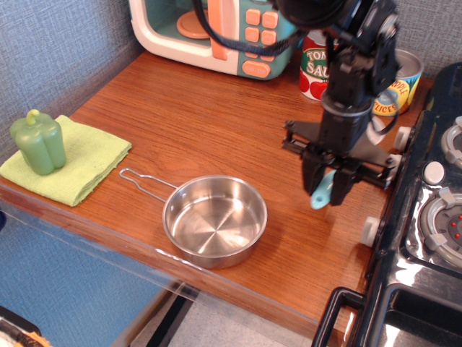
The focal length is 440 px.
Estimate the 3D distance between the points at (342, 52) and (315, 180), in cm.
12.9
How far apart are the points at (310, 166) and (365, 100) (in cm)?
8.2
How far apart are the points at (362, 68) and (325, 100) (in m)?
0.040
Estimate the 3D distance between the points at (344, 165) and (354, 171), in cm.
1.3
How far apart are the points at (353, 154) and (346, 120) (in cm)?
3.6
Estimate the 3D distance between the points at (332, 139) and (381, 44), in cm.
9.7
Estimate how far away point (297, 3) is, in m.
0.220
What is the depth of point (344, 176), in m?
0.378
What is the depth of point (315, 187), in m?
0.424
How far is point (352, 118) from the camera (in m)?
0.335
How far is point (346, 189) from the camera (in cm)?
38.7
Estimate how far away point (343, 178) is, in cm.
38.0
